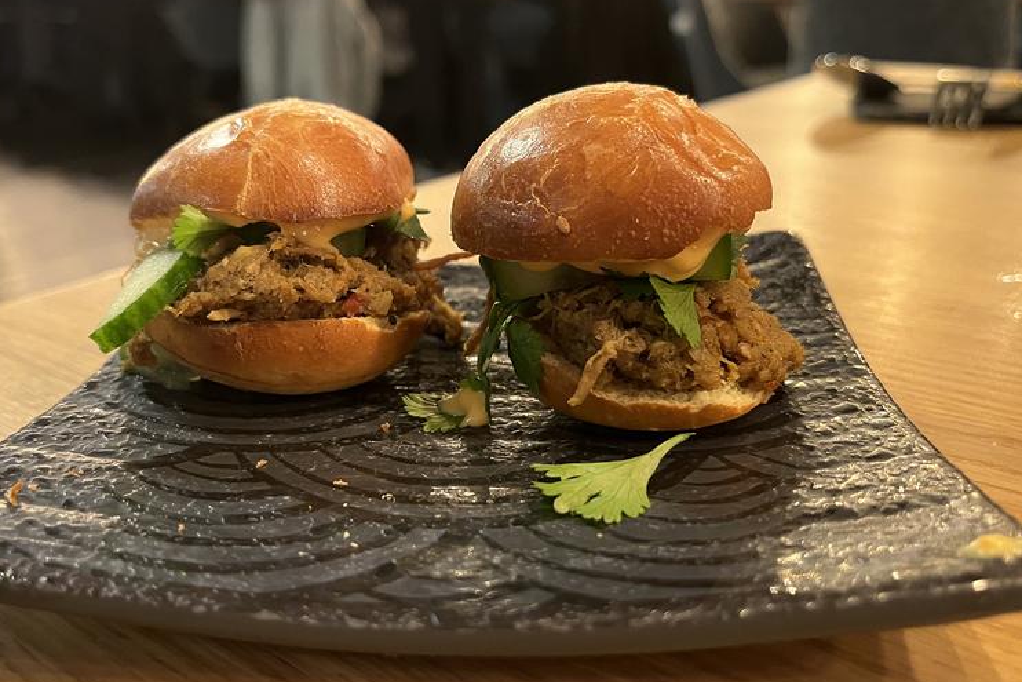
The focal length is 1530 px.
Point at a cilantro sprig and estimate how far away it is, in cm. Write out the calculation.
Pixel: (605, 484)
Endpoints: (544, 493), (692, 436)
Size in the image = √((692 − 544)² + (493 − 436)²) = 159 px
Physical size ≈ 3.2 cm
Distance from the camera = focal length × physical size ÷ size in the image = 1530 × 3.2 ÷ 159 = 30.8 cm
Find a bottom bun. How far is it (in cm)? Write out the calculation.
Pixel: (291, 349)
Endpoints: (161, 346), (412, 349)
Size in the image = √((412 − 161)² + (349 − 346)²) = 251 px
Physical size ≈ 6.0 cm
Distance from the camera = focal length × physical size ÷ size in the image = 1530 × 6.0 ÷ 251 = 36.6 cm
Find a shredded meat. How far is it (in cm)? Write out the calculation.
Pixel: (318, 285)
Endpoints: (192, 285), (442, 288)
Size in the image = √((442 − 192)² + (288 − 285)²) = 250 px
Physical size ≈ 6.1 cm
Distance from the camera = focal length × physical size ÷ size in the image = 1530 × 6.1 ÷ 250 = 37.3 cm
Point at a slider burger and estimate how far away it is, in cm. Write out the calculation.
Pixel: (619, 263)
Endpoints: (558, 95), (679, 429)
Size in the image = √((679 − 558)² + (429 − 95)²) = 355 px
Physical size ≈ 8.0 cm
Distance from the camera = focal length × physical size ÷ size in the image = 1530 × 8.0 ÷ 355 = 34.5 cm
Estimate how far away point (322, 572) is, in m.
0.292
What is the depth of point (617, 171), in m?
0.337
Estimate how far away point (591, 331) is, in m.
0.348
